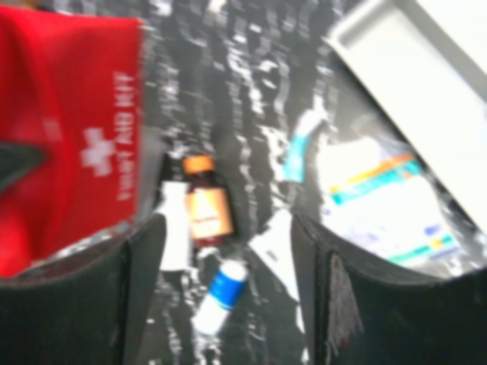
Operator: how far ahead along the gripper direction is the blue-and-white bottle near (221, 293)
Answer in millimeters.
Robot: 31 millimeters
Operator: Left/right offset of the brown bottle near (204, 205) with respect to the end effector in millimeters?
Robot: Left by 32 millimeters
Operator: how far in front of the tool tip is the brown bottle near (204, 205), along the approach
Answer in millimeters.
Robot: 104 millimeters
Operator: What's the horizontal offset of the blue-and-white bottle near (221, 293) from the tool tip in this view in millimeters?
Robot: Left by 16 millimeters
